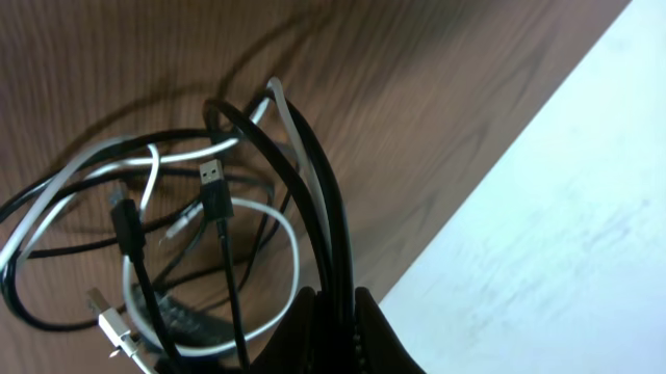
which farther the point at x=574, y=293 vs the point at x=141, y=199:
The point at x=574, y=293
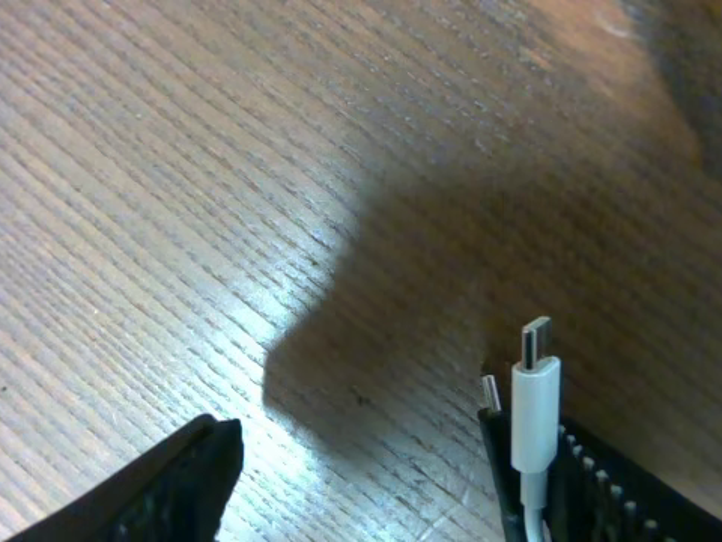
which farther the point at x=689, y=497 vs the point at x=26, y=280:
The point at x=26, y=280
